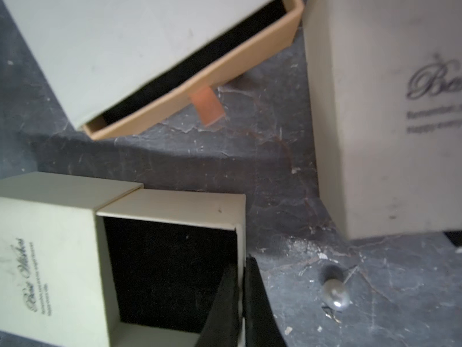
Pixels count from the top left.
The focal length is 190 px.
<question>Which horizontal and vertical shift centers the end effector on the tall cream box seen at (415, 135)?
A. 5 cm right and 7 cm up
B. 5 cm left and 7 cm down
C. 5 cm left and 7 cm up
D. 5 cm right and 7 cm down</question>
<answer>A</answer>
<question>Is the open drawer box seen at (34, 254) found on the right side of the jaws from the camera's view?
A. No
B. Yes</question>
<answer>A</answer>
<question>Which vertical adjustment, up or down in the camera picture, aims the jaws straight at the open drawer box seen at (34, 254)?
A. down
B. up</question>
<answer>B</answer>
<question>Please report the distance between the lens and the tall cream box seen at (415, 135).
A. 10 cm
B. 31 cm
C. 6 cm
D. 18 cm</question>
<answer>C</answer>
